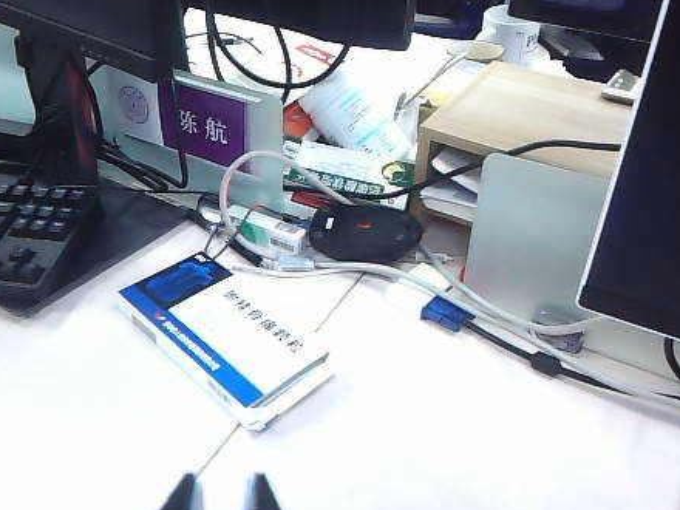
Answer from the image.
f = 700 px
Is the spot at pixel (17, 149) more than 100 cm from where the picture was taken? Answer yes or no.
Answer:
no
am i right that the spot at pixel (289, 161) is further from camera than the spot at pixel (288, 382)
Answer yes or no.
Answer:
yes
Relative to the camera, is the spot at pixel (19, 61) farther off than the spot at pixel (334, 133)? Answer yes or no.
Answer:
no
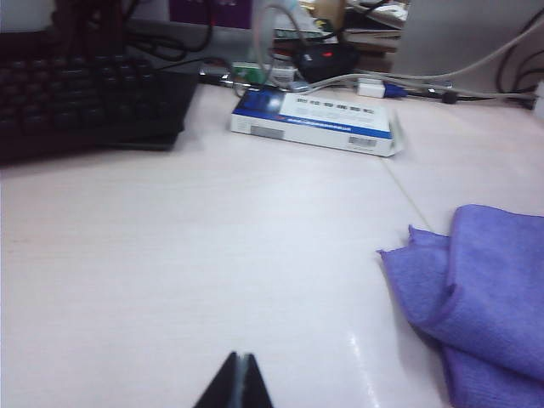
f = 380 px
Is the rag at (476, 297) more than 12 cm from where the picture was taken? Answer yes or no.
Answer:
yes
am i right that the spot at pixel (74, 309) is further from camera than the spot at pixel (327, 196)
Answer yes or no.
Answer:
no
Relative to the camera, is the spot at pixel (454, 174) farther off than the spot at pixel (89, 221)? Answer yes or no.
Answer:
yes
